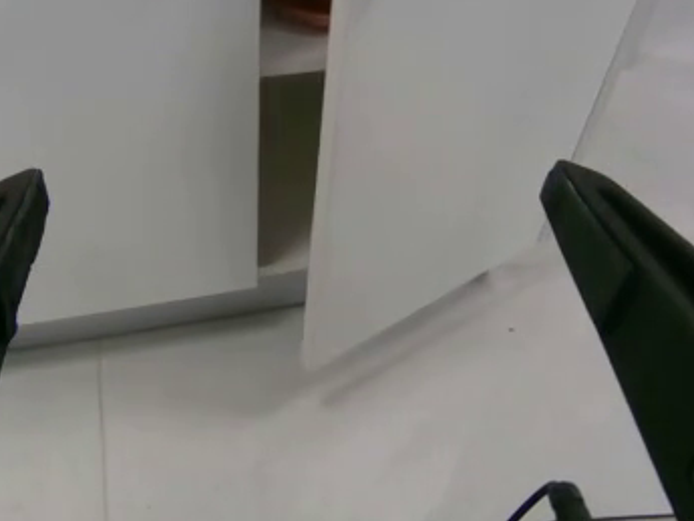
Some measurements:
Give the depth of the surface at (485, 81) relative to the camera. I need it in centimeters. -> 60.8
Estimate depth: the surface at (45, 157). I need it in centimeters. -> 58.3
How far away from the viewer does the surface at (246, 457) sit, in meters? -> 0.756
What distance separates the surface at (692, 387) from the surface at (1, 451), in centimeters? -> 78.7
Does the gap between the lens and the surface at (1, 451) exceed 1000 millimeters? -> nope
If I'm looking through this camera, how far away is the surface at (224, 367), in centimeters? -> 82.8
